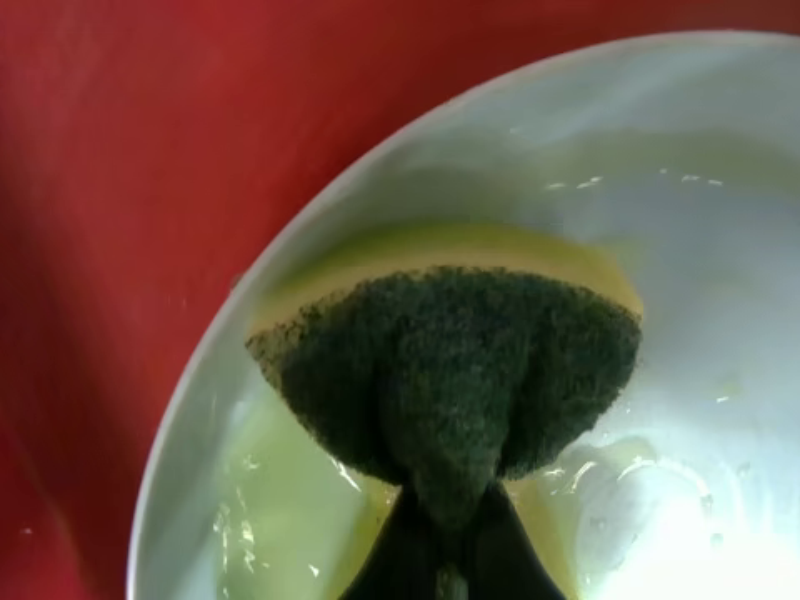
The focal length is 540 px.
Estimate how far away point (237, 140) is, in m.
0.089
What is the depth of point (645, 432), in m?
0.108
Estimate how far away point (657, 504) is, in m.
0.112
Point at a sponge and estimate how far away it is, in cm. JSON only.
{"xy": [444, 347], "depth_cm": 7.7}
